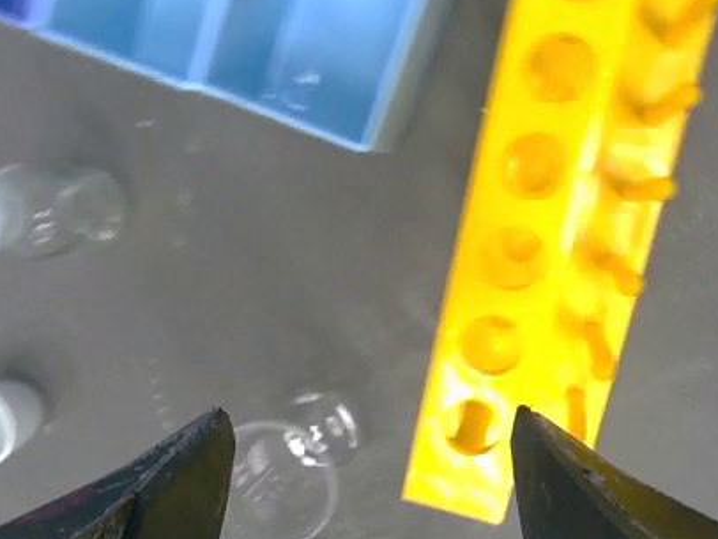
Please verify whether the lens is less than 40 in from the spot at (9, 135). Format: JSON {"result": true}
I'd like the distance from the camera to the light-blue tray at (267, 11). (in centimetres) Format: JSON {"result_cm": 31.6}
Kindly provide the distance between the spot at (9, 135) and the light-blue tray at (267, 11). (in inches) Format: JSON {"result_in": 7.0}
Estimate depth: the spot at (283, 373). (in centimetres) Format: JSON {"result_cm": 36.9}
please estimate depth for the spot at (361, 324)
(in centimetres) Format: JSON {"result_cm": 35.5}
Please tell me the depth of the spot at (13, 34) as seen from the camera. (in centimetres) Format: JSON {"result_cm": 39.0}
